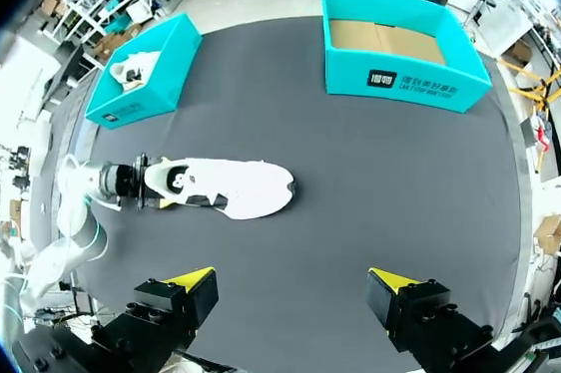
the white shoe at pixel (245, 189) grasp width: 9.1 cm
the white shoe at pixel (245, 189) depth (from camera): 35.8 cm
